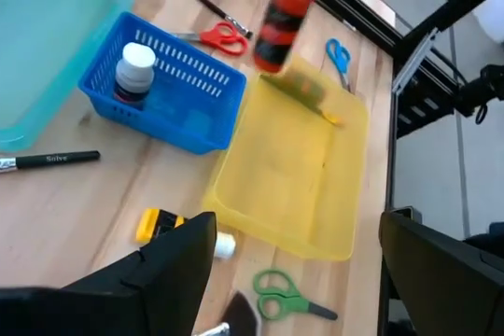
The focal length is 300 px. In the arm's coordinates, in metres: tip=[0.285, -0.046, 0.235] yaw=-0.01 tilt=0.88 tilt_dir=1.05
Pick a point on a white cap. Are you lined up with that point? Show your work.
White cap: at (135, 72)
Spot straight below the gripper: (161, 270)
Offset right in the image: about -0.061 m
Offset up in the image: about 0.160 m
Image right, in the arm's axes = (cos(yaw), sin(yaw)) = (cos(-0.01), sin(-0.01)) = (1.000, -0.010)
Image up, in the arm's axes = (-sin(yaw), cos(yaw)) = (0.010, 1.000)
Move = offset right * image right + offset up * image up = -0.061 * (1.000, -0.010) + 0.160 * (0.010, 1.000) = (-0.059, 0.161) m
Goal = tip + move = (0.285, -0.046) + (-0.059, 0.161) = (0.226, 0.115) m
Length of the move = sqrt((-0.059)^2 + 0.161^2) = 0.171 m
Lined up (within 0.02 m)? 0.171 >= 0.02, so no
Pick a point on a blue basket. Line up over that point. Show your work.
Blue basket: at (173, 98)
Spot straight below the gripper: (161, 270)
Offset right in the image: about -0.013 m, ignoring height (the point only appears right of the landing spot because of the viewpoint)
Offset up in the image: about 0.207 m
Image right, in the arm's axes = (cos(yaw), sin(yaw)) = (cos(-0.01), sin(-0.01)) = (1.000, -0.010)
Image up, in the arm's axes = (-sin(yaw), cos(yaw)) = (0.010, 1.000)
Move = offset right * image right + offset up * image up = -0.013 * (1.000, -0.010) + 0.207 * (0.010, 1.000) = (-0.011, 0.207) m
Goal = tip + move = (0.285, -0.046) + (-0.011, 0.207) = (0.274, 0.161) m
Length of the move = sqrt((-0.011)^2 + 0.207^2) = 0.207 m
Lined up already (within 0.02 m)? 0.207 >= 0.02, so no
